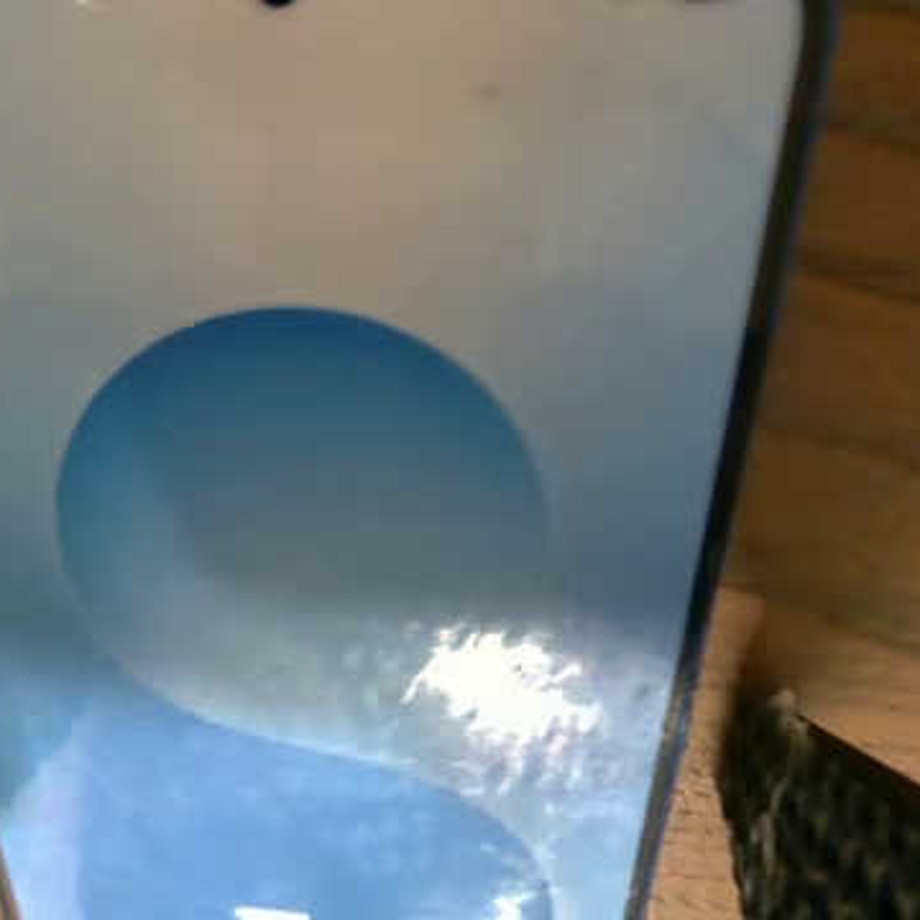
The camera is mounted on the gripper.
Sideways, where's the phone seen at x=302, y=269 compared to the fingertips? 4 millimetres left
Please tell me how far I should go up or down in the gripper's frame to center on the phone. 56 millimetres up
